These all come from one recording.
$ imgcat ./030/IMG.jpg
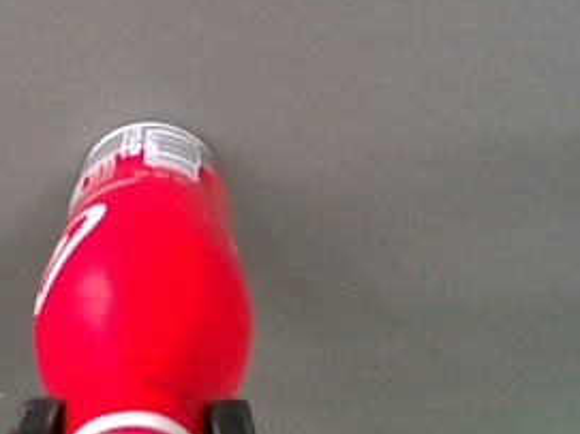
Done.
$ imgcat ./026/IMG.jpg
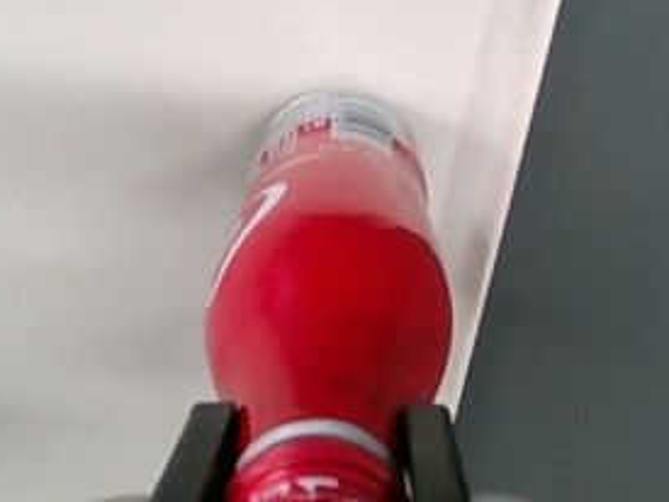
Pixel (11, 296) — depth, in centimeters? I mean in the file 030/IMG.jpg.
29.5

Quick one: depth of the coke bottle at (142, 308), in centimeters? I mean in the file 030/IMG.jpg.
16.8

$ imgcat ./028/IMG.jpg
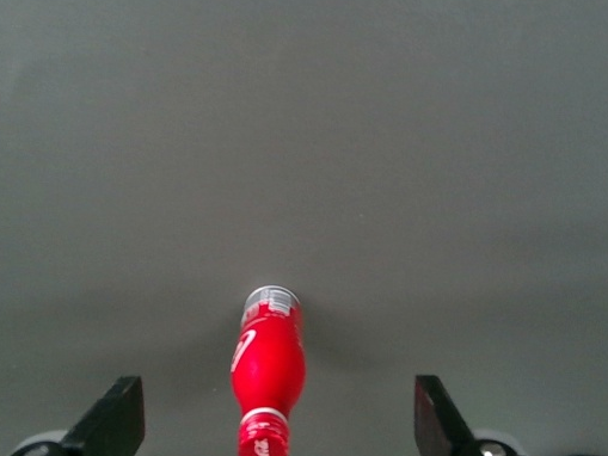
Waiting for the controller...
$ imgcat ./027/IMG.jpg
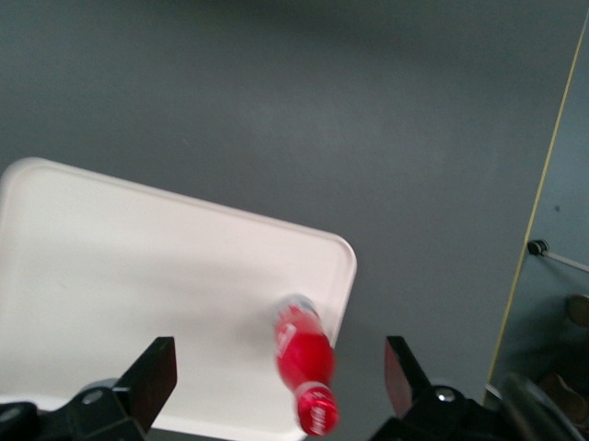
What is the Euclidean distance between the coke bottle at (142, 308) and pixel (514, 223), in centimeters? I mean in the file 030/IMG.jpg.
19.5

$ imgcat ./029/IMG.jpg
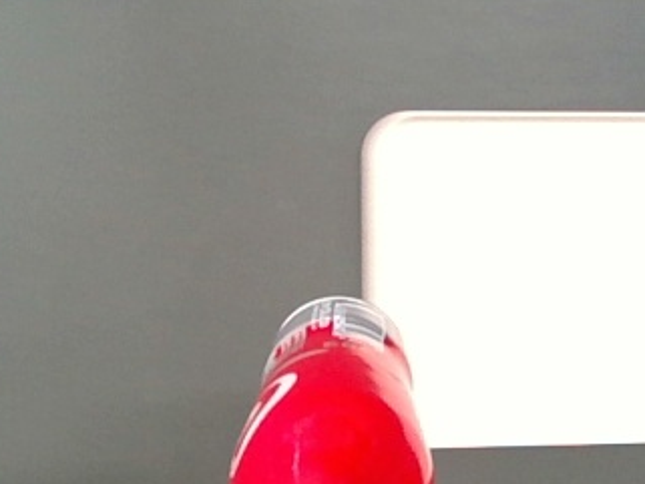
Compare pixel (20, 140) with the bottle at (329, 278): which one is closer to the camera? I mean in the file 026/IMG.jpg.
bottle at (329, 278)

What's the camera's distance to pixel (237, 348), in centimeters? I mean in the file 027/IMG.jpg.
39.8

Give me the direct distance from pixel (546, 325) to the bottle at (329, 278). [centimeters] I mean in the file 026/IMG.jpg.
17.0

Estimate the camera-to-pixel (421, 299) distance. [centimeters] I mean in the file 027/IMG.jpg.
42.4

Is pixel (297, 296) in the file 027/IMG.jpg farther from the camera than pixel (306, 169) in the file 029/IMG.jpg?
nope

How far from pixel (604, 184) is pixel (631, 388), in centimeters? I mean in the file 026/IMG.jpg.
7.7

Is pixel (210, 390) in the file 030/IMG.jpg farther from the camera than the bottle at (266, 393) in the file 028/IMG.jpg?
nope

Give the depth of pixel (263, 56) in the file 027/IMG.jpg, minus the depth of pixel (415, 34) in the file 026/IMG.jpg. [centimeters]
9.0

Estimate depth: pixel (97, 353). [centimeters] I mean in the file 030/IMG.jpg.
15.8

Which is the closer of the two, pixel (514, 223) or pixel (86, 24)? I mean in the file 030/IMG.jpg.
pixel (86, 24)

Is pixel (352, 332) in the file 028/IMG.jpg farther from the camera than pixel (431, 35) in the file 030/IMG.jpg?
yep

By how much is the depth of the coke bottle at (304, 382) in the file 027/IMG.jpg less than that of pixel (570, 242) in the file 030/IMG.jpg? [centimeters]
7.9

